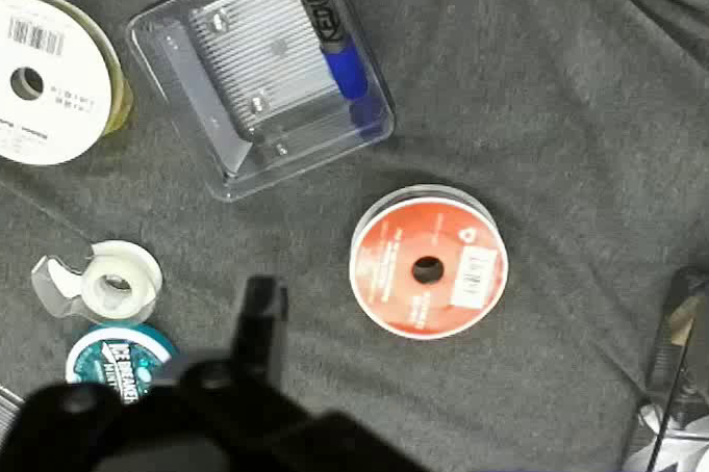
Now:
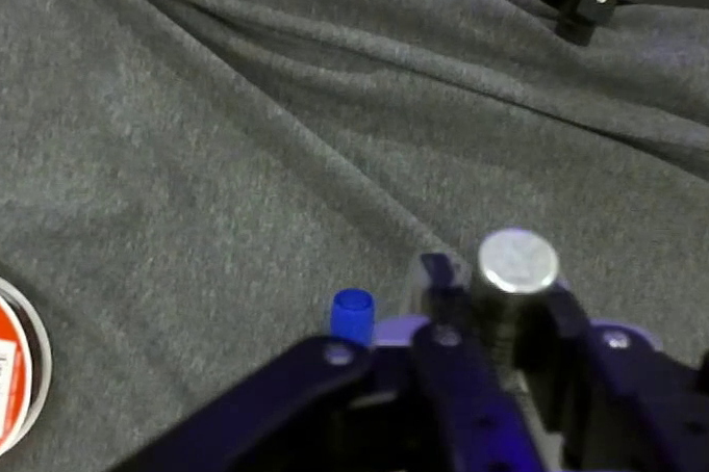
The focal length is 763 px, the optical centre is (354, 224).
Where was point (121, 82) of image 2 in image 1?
[577, 49]
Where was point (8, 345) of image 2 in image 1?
[491, 252]
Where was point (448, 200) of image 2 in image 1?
out of view
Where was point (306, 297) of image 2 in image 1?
[695, 213]
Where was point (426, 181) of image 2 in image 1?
out of view
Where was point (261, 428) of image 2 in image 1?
on the gripper
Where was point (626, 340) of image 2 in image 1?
on the gripper
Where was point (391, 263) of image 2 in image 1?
out of view
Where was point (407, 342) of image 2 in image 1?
on the gripper
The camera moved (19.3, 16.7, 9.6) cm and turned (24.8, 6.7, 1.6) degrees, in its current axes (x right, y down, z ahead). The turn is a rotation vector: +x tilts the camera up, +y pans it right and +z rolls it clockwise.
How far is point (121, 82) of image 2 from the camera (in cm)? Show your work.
Same point in image 1: (577, 49)
Lens distortion: small
With the camera's turn undone = (577, 49) rotated by (-24.8, -6.7, -1.6) degrees = (481, 380)
Parallax in x = 481 - 121 = 360 px
Pixels from centre = 481 - 354 = 127 px
Depth = (focal length * move right - pixels from centre * move ahead) / parallax = (763 * 19.3 - 127 * 9.6) / 360 = (14725.9 - 1219.2) / 360 = 13506.7 / 360 = 37.5 cm
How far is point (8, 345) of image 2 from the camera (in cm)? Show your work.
Same point in image 1: (491, 252)
Lens distortion: small
With the camera's turn undone = (491, 252) rotated by (-24.8, -6.7, -1.6) degrees = (415, 605)
Parallax in x = 415 - 8 = 407 px
Pixels from centre = 415 - 354 = 61 px
Depth = (focal length * move right - pixels from centre * move ahead) / parallax = (763 * 19.3 - 61 * 9.6) / 407 = (14725.9 - 585.6) / 407 = 14140.3 / 407 = 34.7 cm
